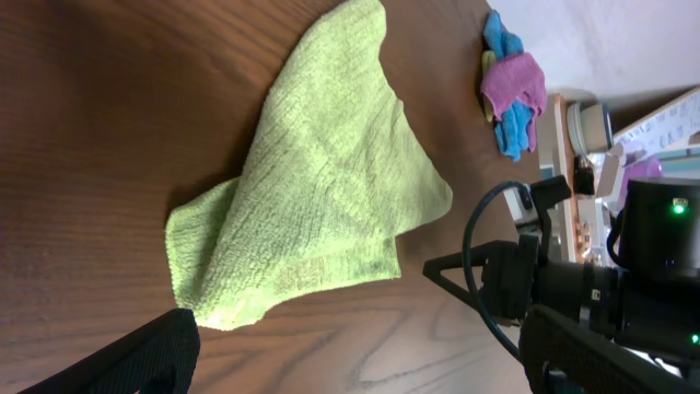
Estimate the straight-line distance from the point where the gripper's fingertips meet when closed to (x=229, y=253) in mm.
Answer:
119

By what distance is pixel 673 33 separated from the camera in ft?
2.742

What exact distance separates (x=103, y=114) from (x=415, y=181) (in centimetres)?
28.4

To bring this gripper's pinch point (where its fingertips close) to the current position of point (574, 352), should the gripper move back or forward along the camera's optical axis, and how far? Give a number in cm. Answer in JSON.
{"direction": "back", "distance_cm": 2.7}

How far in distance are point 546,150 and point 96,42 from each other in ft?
3.863

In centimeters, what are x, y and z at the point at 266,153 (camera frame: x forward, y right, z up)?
(22.8, -5.5, 2.8)

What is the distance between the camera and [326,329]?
0.927ft

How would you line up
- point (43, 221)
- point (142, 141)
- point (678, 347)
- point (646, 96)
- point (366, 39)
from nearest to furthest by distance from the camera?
point (43, 221) < point (142, 141) < point (678, 347) < point (366, 39) < point (646, 96)

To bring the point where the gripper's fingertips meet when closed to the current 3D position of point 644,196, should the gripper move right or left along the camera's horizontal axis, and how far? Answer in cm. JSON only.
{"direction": "right", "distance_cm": 19.3}

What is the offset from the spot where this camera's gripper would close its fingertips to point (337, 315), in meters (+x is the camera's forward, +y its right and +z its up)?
(0.197, -0.012, -0.063)

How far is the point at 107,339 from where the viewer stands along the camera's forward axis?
17.2cm

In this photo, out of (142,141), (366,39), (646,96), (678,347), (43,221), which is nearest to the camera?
(43,221)

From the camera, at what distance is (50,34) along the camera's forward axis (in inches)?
6.51

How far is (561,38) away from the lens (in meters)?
0.840

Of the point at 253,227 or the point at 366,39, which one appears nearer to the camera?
the point at 253,227

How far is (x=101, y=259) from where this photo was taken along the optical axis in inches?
6.80

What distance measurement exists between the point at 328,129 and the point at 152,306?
17.1 centimetres

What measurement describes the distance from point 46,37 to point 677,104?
1.548 metres

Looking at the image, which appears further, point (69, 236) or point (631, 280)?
point (631, 280)

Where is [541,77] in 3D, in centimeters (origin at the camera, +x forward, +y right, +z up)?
(60.7, 32.6, 20.8)

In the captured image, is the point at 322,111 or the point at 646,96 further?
the point at 646,96

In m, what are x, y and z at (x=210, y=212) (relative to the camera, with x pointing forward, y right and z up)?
(0.208, -0.083, -0.009)

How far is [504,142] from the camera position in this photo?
0.621 meters

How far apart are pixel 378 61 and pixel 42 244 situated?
30.1 centimetres

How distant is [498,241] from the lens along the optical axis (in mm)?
299

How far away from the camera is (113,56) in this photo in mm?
184

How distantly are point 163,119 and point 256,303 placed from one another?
0.119 m
